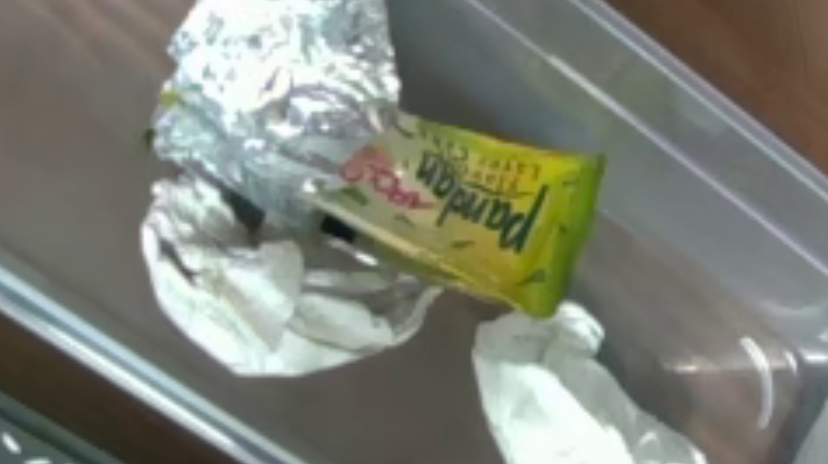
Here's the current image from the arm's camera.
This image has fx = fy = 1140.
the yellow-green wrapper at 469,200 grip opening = 6.9 centimetres
